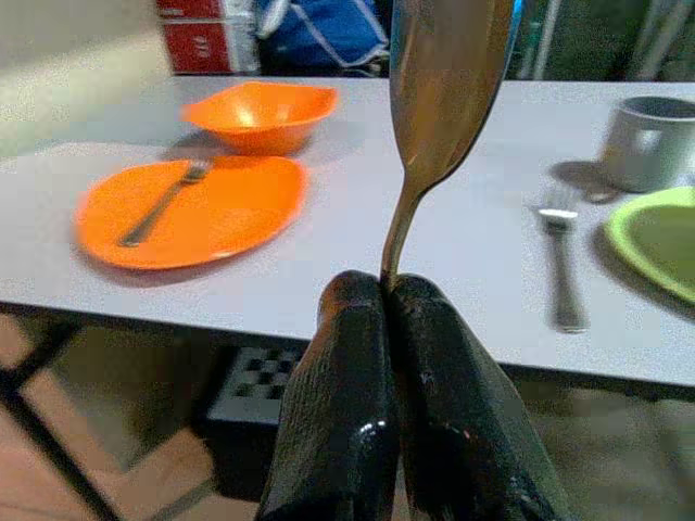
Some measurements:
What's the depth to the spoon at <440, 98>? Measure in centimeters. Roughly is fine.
9 centimeters
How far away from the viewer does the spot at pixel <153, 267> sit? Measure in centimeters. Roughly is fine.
35 centimeters
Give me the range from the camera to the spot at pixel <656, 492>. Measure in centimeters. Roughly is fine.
82 centimeters
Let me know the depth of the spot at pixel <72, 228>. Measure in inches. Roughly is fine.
17 inches
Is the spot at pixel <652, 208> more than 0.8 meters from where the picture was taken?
no
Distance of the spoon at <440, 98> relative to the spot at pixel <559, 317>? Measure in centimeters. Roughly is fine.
25 centimeters
